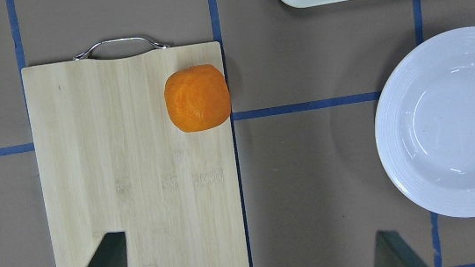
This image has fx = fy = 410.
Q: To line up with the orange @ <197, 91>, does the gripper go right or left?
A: left
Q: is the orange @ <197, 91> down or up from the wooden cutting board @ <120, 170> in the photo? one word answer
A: up
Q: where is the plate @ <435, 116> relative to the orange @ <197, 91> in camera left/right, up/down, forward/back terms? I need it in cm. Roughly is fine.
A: 28 right, 3 down, 8 forward
